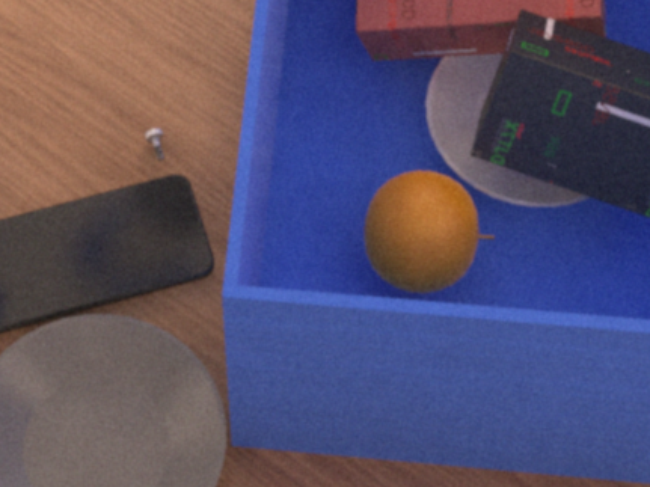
Work out how far the phone @ x=82, y=255 is from the plate @ x=92, y=441. Use centimetres. Reply in plain English.
The distance from the phone @ x=82, y=255 to the plate @ x=92, y=441 is 12.3 centimetres.
Less than 200 centimetres from the camera: is that where the phone @ x=82, y=255 is? (yes/no)
Yes
Taking depth into account, what's the distance between pixel x=252, y=486 and pixel x=635, y=113 in centimetres? Reply in plain English.
The estimated distance from pixel x=635, y=113 to pixel x=252, y=486 is 31.8 centimetres.
What's the range from the camera to pixel x=252, y=486 in centimetres? Reply in plain English.
Looking through the camera, pixel x=252, y=486 is about 98.2 centimetres away.
